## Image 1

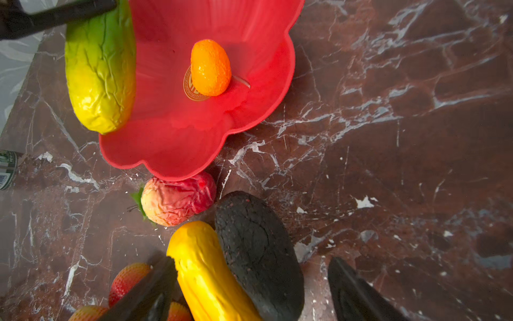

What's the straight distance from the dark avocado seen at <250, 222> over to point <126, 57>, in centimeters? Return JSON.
{"answer_cm": 17.3}
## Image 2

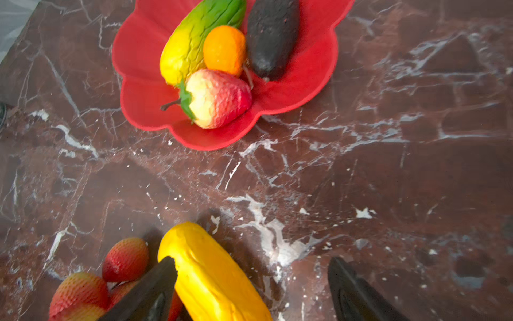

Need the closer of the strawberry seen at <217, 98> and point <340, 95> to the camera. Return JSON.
{"answer": "strawberry seen at <217, 98>"}
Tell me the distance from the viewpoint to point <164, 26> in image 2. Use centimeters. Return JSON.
{"answer_cm": 23.6}
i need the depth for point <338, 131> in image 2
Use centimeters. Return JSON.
{"answer_cm": 17.7}
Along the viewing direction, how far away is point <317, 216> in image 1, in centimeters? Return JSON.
{"answer_cm": 15.5}
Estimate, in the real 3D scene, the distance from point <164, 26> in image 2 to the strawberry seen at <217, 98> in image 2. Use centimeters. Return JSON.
{"answer_cm": 16.0}
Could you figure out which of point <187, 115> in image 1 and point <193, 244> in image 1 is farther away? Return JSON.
{"answer": "point <187, 115> in image 1"}
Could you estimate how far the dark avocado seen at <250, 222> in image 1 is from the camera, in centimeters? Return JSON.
{"answer_cm": 12.4}
